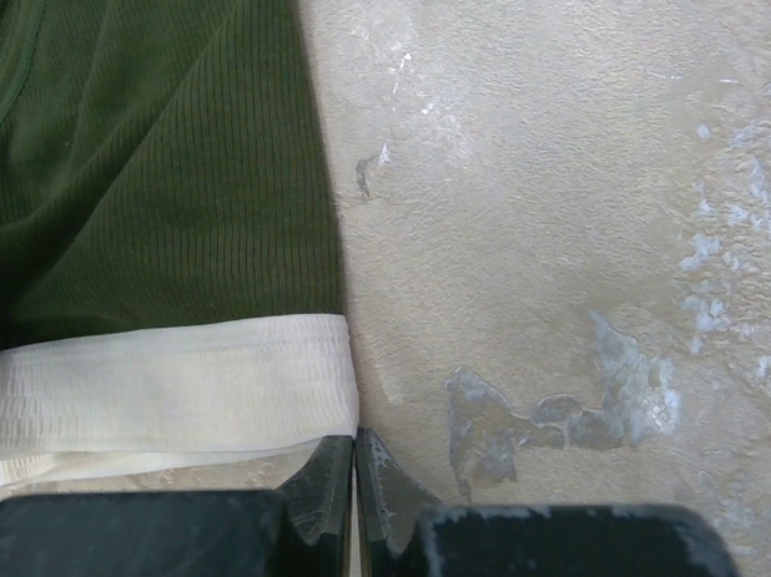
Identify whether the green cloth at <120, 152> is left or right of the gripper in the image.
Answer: Left for the green cloth at <120, 152>.
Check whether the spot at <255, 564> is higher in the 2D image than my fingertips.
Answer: No.
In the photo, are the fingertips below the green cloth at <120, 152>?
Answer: Yes.
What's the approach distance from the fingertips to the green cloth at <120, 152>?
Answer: That'd be 8.0cm.
